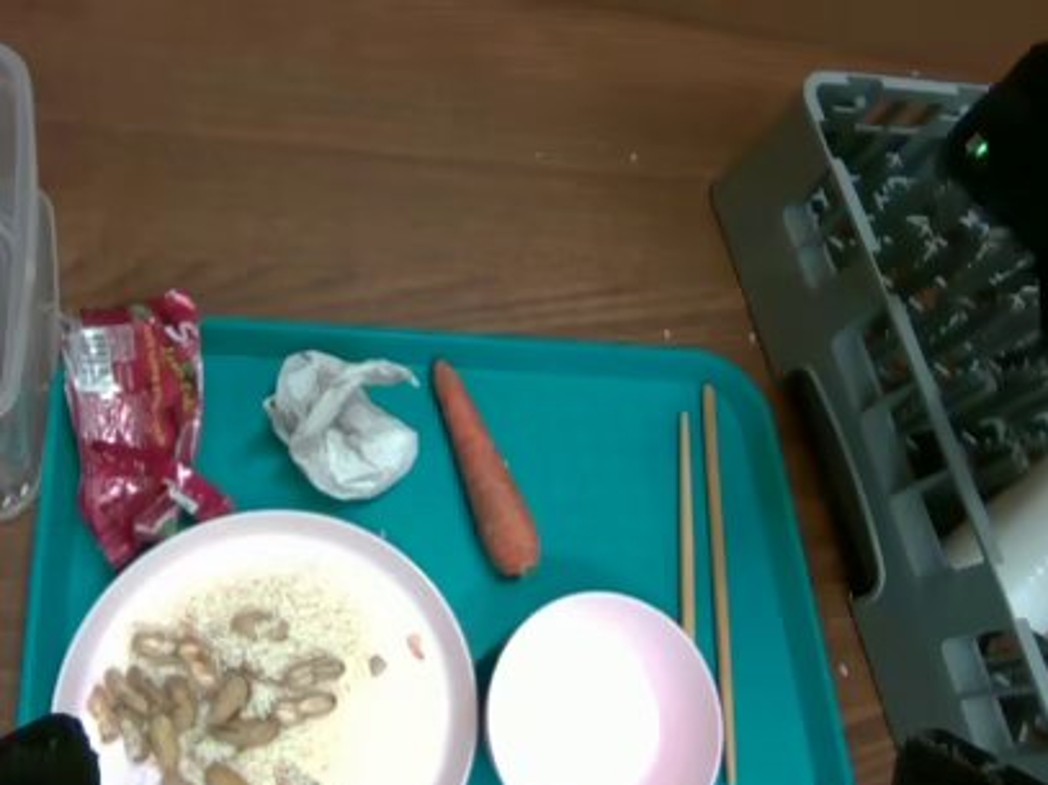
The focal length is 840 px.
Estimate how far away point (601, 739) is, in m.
0.426
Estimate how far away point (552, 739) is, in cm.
41.9
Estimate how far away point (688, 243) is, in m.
0.588
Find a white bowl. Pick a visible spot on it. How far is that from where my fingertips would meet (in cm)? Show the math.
Where the fingertips would meet: pixel (488, 760), depth ~ 9.5 cm
White bowl: pixel (606, 716), depth ~ 43.1 cm
Ahead = object depth - fingertip depth = 43.1 - 9.5 = 33.6 cm
Right of the fingertips ~ 5.7 cm
Down from the fingertips ~ 9.6 cm
Total distance = sqrt(ahead**2 + right**2 + down**2) = sqrt(33.6**2 + 5.7**2 + 9.6**2) = 35.4 cm
